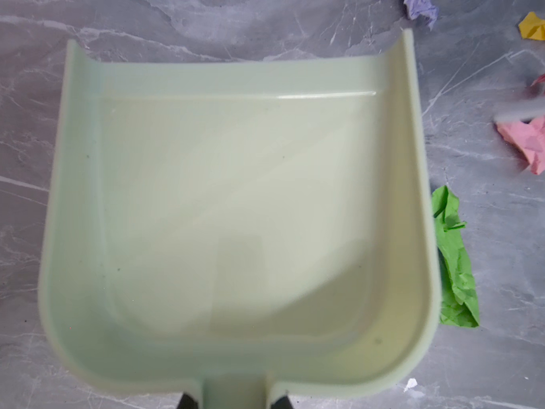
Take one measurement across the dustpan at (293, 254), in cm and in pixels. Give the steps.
Actual size ≈ 12.1 cm
Opposite edges: (41, 262), (436, 250)
Size in pixels = sqrt((436 - 41)^2 + (262 - 250)^2) = 395 px
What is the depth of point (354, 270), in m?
0.100
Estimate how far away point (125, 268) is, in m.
0.106
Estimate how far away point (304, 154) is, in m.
0.109
